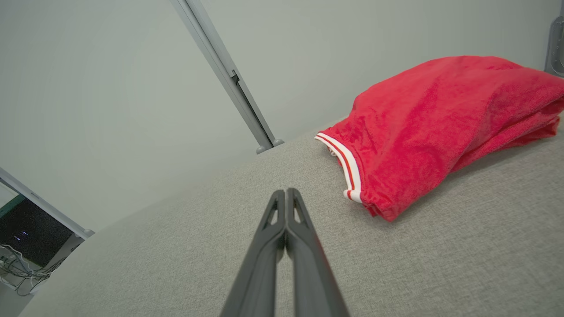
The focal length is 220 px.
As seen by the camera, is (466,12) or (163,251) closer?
(163,251)

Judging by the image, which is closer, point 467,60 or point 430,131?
point 430,131

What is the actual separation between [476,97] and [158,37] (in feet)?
2.415

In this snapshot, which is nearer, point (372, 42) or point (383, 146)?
point (383, 146)

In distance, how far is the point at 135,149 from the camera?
30.76 inches

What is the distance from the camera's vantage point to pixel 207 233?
0.302 metres

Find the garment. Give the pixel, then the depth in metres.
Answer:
[440,123], 0.196 metres

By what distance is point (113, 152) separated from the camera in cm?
78.3

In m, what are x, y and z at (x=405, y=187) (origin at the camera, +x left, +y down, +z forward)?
(-0.106, 0.010, 0.185)

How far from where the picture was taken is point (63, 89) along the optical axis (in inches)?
25.60

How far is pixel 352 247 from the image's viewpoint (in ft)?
0.631

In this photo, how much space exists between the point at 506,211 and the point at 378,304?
0.121m

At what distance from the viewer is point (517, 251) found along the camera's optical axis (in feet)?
0.449

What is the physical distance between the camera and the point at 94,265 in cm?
42.3

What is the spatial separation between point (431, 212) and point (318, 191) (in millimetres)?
116

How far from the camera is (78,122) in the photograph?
28.08 inches

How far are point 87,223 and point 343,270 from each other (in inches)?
49.04

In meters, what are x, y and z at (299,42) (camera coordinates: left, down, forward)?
(-0.050, -0.382, 0.615)
